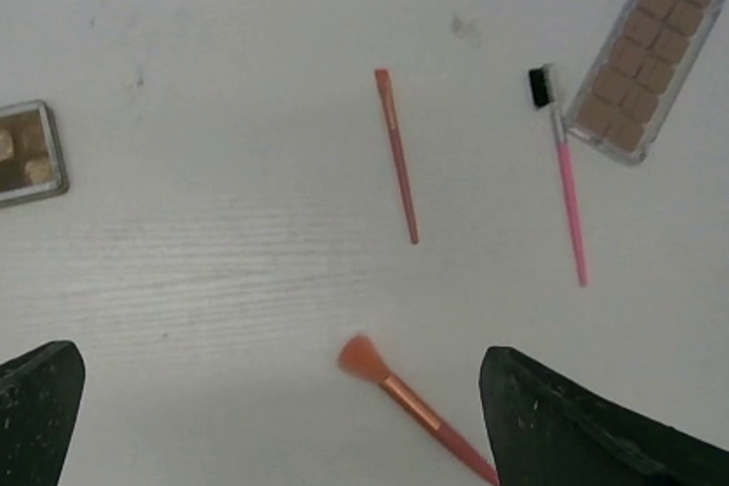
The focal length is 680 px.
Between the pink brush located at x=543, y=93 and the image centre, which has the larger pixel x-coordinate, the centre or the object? the object
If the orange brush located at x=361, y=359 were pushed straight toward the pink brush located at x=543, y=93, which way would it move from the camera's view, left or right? right
